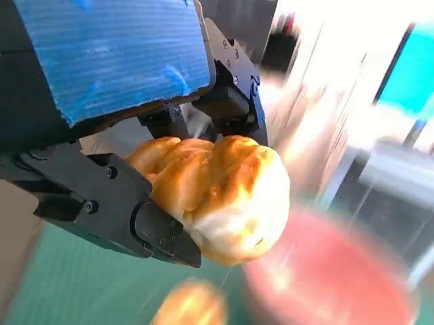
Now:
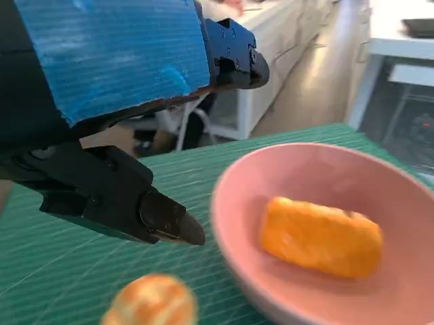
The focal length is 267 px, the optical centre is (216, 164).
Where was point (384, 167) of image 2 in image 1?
[360, 246]
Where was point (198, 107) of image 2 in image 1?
hidden
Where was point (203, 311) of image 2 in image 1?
out of view
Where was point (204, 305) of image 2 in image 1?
out of view
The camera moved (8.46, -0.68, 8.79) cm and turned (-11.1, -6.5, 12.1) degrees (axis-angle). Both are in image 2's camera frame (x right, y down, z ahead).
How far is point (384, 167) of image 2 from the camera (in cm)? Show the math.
Same point in image 1: (360, 246)
Lens distortion: small
Without the rotation = (360, 246) rotated by (11.1, 6.5, -12.1) degrees = (406, 160)
Parallax in x = 406 - 384 = 22 px
Pixels from centre = 406 - 216 = 190 px
Depth = (focal length * move right - pixels from centre * move ahead) / parallax = (267 * 8.46 - 190 * 8.79) / 22 = (2258.82 - 1670.1) / 22 = 588.72 / 22 = 26.8 cm
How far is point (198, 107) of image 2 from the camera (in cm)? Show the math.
Same point in image 1: hidden, so can't triangulate
Estimated depth ≈ 114.1 cm
